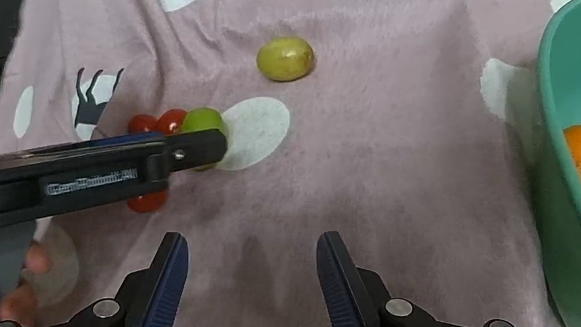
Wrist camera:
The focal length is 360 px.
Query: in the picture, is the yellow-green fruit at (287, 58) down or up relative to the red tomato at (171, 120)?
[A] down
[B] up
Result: [B]
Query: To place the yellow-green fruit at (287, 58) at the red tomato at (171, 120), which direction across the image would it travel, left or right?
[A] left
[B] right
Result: [A]
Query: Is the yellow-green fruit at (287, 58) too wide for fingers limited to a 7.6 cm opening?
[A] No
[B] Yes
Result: [A]
